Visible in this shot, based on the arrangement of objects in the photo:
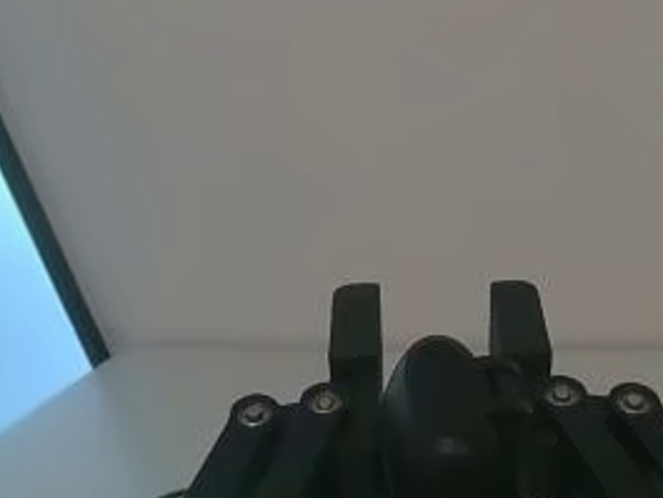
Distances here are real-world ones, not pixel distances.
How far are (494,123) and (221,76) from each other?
25.9cm

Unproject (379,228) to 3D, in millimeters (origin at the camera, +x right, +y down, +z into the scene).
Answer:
(40, -18, 827)

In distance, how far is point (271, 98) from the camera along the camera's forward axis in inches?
32.36

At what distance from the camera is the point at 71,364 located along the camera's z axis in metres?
1.18

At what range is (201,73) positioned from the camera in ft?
2.80

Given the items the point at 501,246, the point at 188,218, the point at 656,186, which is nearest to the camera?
the point at 656,186

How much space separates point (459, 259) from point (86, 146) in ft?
1.39

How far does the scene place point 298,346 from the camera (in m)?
0.95

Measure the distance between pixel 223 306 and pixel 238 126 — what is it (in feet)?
0.72

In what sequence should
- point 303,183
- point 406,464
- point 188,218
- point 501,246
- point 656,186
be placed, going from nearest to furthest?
1. point 406,464
2. point 656,186
3. point 501,246
4. point 303,183
5. point 188,218

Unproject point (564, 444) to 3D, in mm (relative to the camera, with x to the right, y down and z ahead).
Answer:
(34, 28, 145)

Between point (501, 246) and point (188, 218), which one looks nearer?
point (501, 246)

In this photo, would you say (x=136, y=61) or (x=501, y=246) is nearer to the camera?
(x=501, y=246)

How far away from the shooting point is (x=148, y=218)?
3.295 ft

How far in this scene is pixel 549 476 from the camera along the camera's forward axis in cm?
14.7

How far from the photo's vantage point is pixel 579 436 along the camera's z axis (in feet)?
0.47

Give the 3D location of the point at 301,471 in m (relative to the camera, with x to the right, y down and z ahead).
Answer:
(-0.004, 0.031, 0.142)

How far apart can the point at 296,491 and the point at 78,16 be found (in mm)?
841

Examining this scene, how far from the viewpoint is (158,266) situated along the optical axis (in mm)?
1038

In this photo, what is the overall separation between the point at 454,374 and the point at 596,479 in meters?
0.03

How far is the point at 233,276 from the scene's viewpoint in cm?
97.3

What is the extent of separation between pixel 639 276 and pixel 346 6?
293 mm

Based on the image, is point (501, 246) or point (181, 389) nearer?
point (501, 246)
